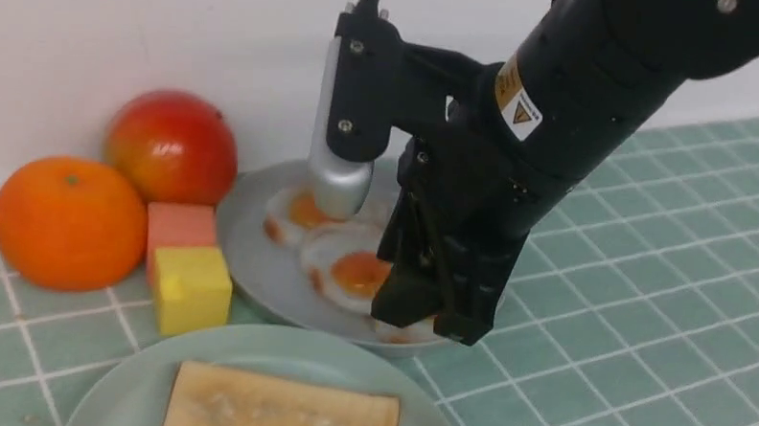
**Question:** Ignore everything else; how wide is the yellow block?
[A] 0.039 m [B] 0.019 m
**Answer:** [A]

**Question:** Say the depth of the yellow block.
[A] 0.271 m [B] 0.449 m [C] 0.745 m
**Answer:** [B]

